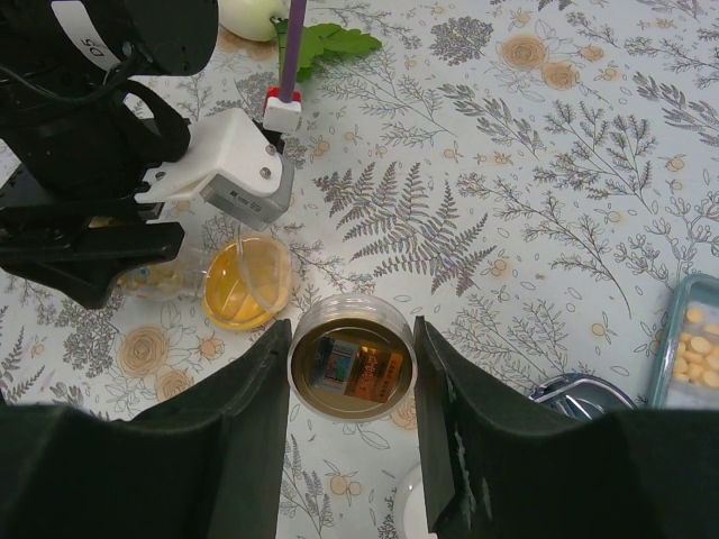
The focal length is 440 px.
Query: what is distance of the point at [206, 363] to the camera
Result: 327 millimeters
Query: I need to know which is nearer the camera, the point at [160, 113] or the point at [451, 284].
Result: The point at [160, 113]
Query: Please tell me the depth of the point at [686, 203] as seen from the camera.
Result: 323 millimeters
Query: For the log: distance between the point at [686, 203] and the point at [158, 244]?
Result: 361 millimeters
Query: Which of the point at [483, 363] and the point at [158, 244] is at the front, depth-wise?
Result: The point at [158, 244]
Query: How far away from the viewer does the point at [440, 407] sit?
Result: 101 millimeters
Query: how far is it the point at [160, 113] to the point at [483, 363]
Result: 246 millimeters
